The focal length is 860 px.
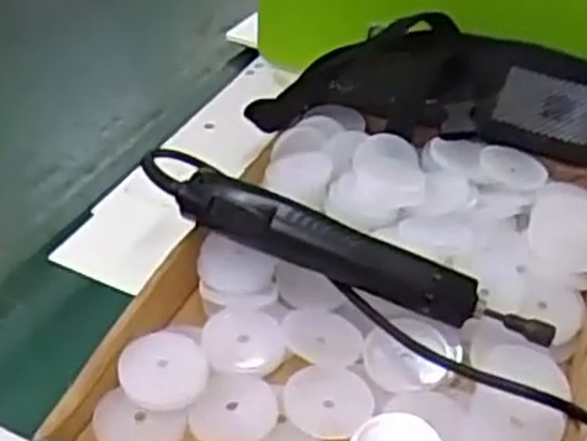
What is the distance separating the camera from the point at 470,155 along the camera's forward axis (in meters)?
0.663

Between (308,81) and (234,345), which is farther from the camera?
(308,81)

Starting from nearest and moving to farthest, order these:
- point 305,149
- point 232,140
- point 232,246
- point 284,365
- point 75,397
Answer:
1. point 75,397
2. point 284,365
3. point 232,246
4. point 305,149
5. point 232,140

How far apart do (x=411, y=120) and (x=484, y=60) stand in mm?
74

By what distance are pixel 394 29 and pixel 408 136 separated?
9.4cm

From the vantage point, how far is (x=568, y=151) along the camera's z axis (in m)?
0.675

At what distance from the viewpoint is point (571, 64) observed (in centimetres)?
68.2

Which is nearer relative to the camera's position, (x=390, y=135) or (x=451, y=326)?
(x=451, y=326)

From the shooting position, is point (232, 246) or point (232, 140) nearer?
point (232, 246)

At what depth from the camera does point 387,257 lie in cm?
55.1

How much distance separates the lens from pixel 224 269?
1.891ft

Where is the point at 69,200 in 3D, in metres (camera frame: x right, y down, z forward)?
(-0.176, -0.016, 0.670)

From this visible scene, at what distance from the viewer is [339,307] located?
567 millimetres

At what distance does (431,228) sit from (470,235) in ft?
0.091

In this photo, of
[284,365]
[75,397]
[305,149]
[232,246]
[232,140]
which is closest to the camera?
[75,397]

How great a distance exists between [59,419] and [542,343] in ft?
0.951

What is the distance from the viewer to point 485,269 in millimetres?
588

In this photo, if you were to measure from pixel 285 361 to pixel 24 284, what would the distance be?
0.183 meters

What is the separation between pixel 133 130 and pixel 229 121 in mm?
85

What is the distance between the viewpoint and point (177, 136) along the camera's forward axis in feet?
2.451

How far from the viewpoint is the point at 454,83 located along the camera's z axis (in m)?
0.688

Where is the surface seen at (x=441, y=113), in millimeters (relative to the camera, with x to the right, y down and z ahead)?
(114, -84, 669)

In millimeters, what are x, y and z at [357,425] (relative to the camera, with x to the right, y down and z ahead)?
(35, 114, 494)
